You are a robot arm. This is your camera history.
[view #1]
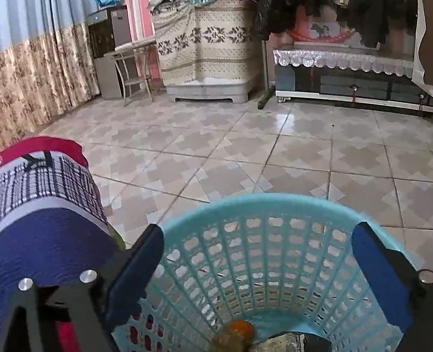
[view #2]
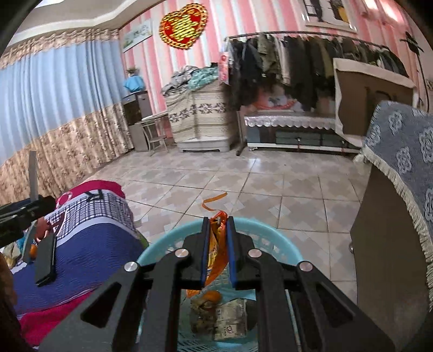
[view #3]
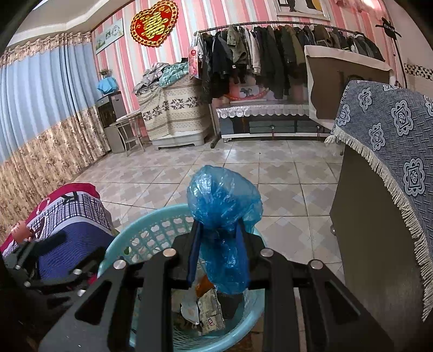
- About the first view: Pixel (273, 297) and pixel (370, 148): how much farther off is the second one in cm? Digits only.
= 79.2
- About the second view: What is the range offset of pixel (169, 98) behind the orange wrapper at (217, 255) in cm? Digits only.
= 170.4
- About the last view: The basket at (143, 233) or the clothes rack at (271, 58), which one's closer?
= basket
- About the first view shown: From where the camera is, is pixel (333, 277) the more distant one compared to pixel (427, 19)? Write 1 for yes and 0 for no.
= 0
